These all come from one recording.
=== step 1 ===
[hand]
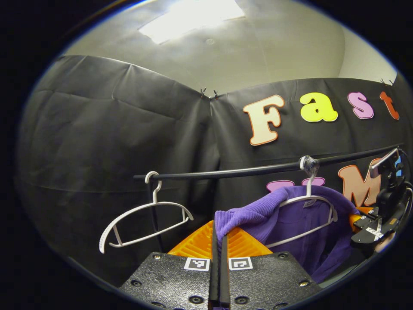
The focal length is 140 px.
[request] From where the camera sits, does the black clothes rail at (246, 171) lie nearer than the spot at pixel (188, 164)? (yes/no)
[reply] yes
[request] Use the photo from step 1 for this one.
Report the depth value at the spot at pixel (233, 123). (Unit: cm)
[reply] 82.4
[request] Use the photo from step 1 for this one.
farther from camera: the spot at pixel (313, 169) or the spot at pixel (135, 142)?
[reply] spot at pixel (135, 142)
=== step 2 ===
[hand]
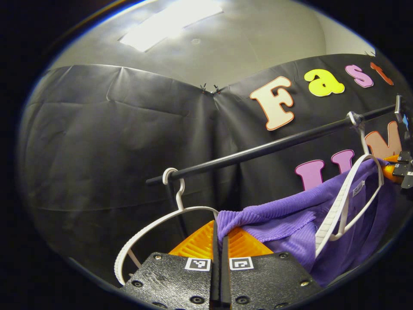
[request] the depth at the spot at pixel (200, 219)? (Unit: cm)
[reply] 42.8
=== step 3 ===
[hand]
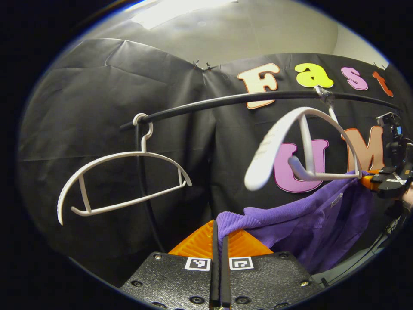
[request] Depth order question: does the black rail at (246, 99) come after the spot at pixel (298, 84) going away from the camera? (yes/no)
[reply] no
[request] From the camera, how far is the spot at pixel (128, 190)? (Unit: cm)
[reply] 36.6
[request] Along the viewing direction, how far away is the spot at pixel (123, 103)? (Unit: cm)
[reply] 38.2
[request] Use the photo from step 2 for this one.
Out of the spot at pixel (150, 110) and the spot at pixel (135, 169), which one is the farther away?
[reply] spot at pixel (150, 110)
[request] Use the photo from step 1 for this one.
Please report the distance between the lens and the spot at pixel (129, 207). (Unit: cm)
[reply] 39.6
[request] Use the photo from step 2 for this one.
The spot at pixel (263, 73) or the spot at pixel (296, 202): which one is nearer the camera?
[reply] spot at pixel (296, 202)
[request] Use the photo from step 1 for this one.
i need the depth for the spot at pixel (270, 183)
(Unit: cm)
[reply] 61.8
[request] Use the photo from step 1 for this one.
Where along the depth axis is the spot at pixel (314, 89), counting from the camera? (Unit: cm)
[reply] 53.9
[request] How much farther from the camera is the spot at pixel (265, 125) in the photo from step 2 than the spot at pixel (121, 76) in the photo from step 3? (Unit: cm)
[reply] 28.3
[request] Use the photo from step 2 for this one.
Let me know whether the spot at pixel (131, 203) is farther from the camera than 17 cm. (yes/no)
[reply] yes
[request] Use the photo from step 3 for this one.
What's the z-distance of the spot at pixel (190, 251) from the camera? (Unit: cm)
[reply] 7.5
